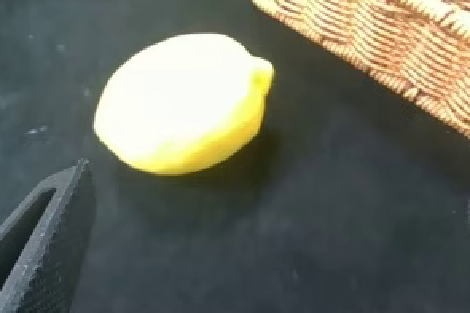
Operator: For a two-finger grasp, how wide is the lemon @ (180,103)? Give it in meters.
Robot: 0.080 meters
